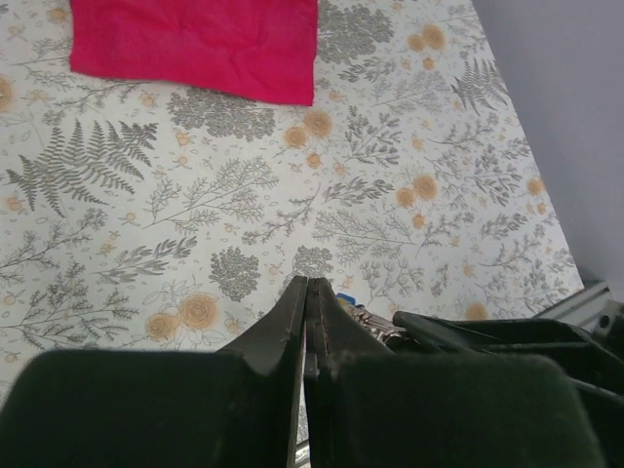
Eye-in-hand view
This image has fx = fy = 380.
How far back from the lens is the spot at pixel x=303, y=289? No need to be exact. 13 cm.
How far back from the lens is the spot at pixel x=438, y=50? No need to be exact. 62 cm.
How far back from the lens is the spot at pixel x=243, y=78? No need to be exact. 47 cm.
How far back from the lens is the spot at pixel x=294, y=63? No need to be exact. 50 cm.
